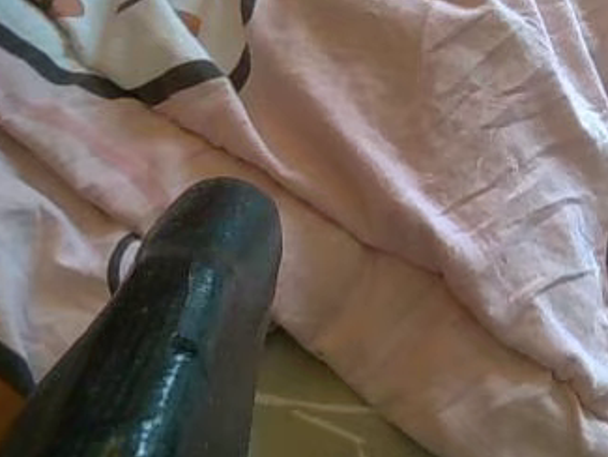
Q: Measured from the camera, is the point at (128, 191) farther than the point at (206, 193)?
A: Yes.
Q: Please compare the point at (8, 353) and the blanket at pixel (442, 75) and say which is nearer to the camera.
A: The point at (8, 353).
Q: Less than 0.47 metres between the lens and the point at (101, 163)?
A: Yes.
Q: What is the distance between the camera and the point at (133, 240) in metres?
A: 0.298 metres.
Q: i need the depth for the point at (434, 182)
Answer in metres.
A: 0.294 metres.
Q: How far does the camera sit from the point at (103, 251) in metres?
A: 0.292 metres.
